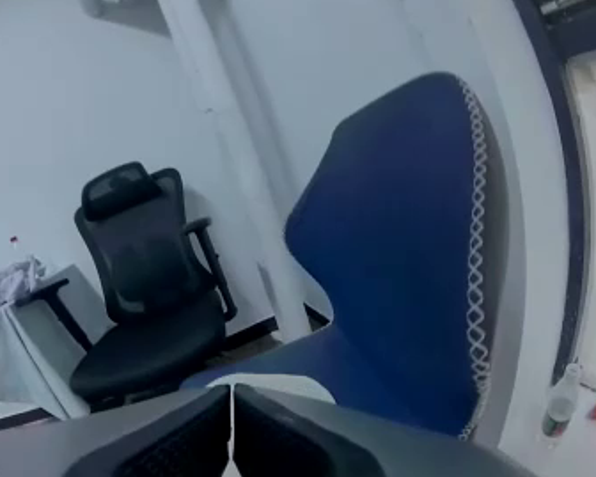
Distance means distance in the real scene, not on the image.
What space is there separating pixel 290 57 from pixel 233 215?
73.1cm

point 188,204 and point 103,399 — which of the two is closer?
point 103,399

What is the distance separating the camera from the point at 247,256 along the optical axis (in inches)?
49.95

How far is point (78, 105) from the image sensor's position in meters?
0.89

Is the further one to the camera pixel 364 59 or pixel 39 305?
pixel 39 305

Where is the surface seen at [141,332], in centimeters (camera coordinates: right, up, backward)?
(-52.0, -32.2, -76.6)

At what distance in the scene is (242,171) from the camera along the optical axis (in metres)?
0.80

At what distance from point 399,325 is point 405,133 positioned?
0.21 m

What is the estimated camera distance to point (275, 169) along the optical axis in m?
1.03

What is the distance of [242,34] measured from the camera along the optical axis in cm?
83.8

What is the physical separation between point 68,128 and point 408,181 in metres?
1.34

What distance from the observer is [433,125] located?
222 mm

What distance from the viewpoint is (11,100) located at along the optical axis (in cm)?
72.5

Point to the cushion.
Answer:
(272,387)

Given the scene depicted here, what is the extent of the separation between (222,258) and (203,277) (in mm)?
225

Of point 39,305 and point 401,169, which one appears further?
point 39,305

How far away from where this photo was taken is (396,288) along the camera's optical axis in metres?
0.30

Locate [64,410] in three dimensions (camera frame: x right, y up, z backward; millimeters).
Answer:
(-649, -508, -496)
